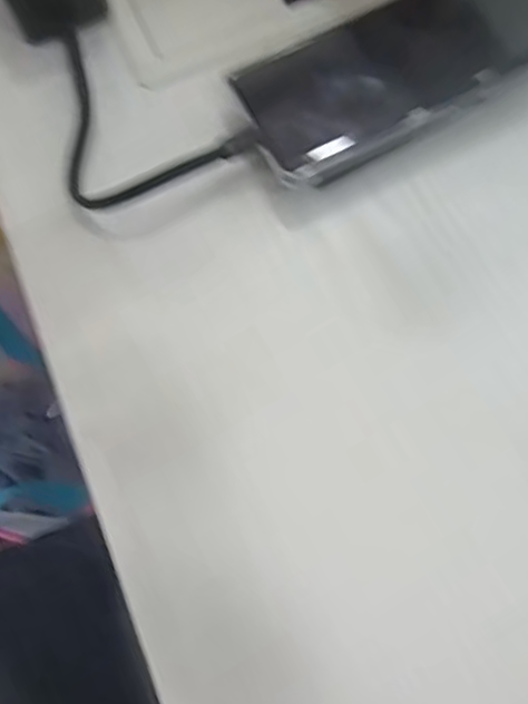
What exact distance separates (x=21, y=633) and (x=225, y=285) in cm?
26.6

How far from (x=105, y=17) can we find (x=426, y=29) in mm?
176

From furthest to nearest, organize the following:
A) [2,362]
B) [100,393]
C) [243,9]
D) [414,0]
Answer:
[2,362], [243,9], [414,0], [100,393]

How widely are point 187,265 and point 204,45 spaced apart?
136 mm

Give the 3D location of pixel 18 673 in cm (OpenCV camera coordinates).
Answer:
(-14.7, 19.2, 45.5)

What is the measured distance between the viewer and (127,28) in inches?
15.81

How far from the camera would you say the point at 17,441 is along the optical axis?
0.985m

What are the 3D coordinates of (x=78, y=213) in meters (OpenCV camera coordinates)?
(-0.093, -0.070, 0.366)

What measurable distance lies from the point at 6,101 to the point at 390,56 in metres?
0.203

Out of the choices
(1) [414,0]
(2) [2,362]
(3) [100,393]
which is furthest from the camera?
(2) [2,362]

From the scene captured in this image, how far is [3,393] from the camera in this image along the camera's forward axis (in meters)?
0.993

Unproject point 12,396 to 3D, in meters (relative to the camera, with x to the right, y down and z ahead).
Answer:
(-0.335, 0.058, 0.992)

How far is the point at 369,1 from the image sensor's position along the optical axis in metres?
0.373

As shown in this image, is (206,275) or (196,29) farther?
(196,29)

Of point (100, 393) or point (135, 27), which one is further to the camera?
point (135, 27)

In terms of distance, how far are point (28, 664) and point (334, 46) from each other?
15.59 inches

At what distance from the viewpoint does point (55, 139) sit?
0.376 meters

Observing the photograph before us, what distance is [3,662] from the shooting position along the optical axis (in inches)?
18.04

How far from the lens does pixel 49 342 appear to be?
34.3 centimetres

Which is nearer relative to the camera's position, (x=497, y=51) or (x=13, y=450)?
(x=497, y=51)

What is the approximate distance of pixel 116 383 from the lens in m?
0.337

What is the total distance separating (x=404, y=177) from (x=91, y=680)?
13.35 inches

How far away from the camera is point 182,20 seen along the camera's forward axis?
0.406 m
